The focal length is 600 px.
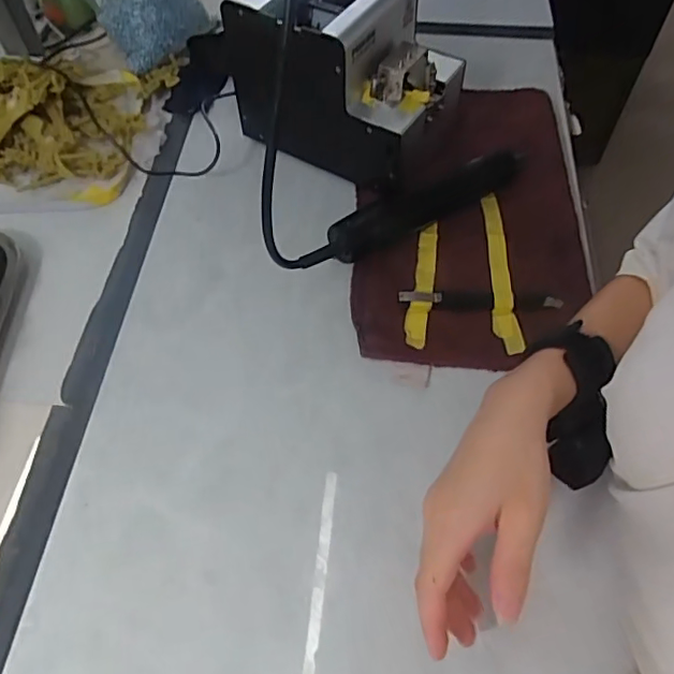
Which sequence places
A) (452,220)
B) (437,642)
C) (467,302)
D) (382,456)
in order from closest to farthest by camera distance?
1. (437,642)
2. (382,456)
3. (467,302)
4. (452,220)

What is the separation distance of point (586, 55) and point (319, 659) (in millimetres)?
1438

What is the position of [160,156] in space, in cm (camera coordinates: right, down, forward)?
(-18.2, -18.6, 61.7)

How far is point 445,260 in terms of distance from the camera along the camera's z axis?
529 mm

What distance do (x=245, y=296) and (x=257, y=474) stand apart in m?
0.16

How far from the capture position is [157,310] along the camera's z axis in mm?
511

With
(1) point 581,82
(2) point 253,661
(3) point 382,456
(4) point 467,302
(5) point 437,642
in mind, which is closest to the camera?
(5) point 437,642

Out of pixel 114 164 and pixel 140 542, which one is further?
pixel 114 164

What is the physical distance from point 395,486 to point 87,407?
0.805ft

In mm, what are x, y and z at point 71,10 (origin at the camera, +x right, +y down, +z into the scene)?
(-319, -393, 720)

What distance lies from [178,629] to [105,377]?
201 millimetres

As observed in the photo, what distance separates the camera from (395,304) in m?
0.50

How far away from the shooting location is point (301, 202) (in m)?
0.60

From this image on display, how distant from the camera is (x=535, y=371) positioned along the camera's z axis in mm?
360

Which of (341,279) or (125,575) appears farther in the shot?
(341,279)

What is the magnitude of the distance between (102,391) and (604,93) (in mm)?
1457

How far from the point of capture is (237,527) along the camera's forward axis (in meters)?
0.42

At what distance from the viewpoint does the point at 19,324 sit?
0.50 m

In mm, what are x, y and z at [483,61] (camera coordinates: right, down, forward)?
(173, -325, 706)

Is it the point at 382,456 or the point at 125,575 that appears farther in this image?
the point at 382,456

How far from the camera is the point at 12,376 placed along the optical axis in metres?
0.48

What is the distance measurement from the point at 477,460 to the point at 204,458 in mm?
211

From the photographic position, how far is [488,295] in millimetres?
505
